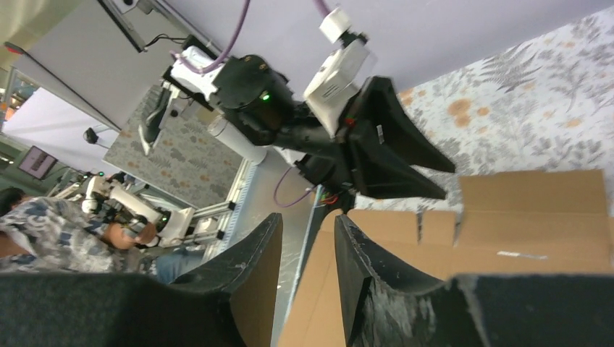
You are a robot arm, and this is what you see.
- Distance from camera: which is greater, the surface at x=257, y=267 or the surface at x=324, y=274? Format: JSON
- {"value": "surface at x=324, y=274"}
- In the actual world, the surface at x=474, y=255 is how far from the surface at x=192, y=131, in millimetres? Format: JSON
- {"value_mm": 2411}
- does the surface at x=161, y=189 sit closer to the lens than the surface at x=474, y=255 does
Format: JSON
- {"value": false}
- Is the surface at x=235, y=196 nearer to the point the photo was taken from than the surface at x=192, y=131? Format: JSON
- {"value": true}
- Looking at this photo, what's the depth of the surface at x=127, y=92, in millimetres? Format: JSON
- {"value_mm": 2241}
